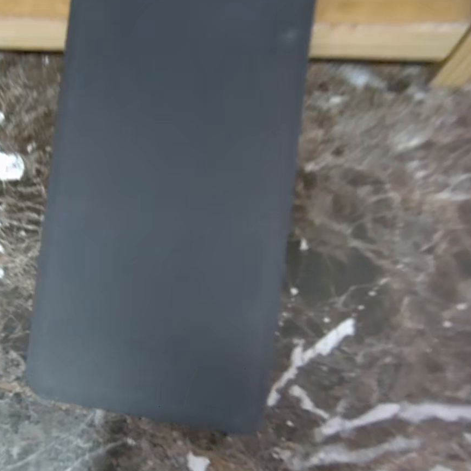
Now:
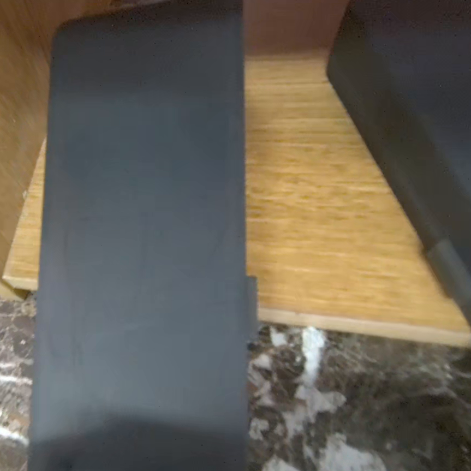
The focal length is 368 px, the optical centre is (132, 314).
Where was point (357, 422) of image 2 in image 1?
[10, 134]
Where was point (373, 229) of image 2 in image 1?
out of view
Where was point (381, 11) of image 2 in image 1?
out of view
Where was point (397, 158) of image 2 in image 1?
out of view
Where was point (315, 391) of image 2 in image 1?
out of view
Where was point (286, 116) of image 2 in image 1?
out of view
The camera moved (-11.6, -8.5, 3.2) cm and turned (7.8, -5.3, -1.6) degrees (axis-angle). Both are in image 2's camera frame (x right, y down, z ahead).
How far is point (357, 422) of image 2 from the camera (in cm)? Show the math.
Match in image 1: (10, 134)
Lens distortion: small, but non-square pixels can throw off triangulation
Estimated depth ≈ 13.2 cm
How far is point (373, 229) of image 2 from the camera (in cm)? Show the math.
Match in image 1: out of view, so can't triangulate
Estimated depth ≈ 13.1 cm
